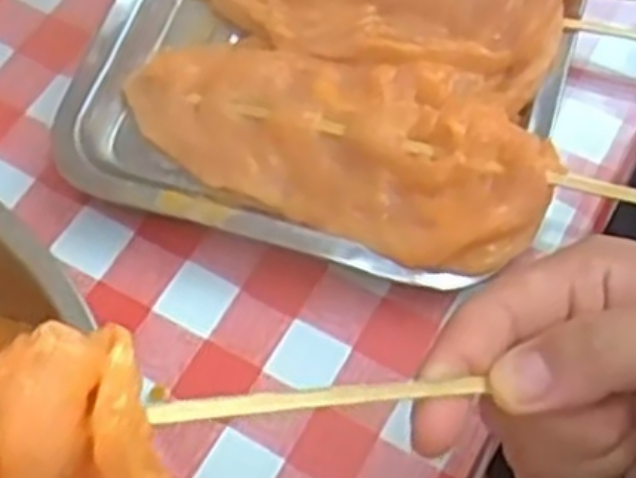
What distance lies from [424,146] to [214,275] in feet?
0.330

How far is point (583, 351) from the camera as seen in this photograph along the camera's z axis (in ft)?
0.918

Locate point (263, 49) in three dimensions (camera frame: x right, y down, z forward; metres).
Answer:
(-0.024, -0.083, 0.442)

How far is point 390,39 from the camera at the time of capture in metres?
0.424

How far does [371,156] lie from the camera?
40.9 centimetres

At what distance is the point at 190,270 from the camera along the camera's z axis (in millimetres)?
421

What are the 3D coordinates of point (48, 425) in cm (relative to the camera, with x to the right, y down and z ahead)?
(-5.5, 3.8, 21.8)

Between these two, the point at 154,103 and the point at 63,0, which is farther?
the point at 63,0

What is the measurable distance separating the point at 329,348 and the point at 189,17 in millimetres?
177

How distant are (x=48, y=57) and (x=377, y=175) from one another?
175 mm

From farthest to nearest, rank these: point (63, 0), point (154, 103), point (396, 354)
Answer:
point (63, 0), point (154, 103), point (396, 354)

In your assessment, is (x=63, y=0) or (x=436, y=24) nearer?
(x=436, y=24)

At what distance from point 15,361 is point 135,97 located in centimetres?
24.4

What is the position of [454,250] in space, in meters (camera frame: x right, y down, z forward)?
(0.053, 0.004, 0.388)

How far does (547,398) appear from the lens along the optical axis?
28.2 cm

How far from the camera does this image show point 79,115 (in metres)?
0.436

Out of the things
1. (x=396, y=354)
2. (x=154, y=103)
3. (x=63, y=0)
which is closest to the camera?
(x=396, y=354)

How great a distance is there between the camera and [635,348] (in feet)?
0.907

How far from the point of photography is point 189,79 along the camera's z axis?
43.9cm

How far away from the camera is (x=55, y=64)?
1.560ft

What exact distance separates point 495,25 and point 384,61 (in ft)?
0.165

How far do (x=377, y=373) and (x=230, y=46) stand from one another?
16.3cm

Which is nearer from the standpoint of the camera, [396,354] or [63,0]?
[396,354]
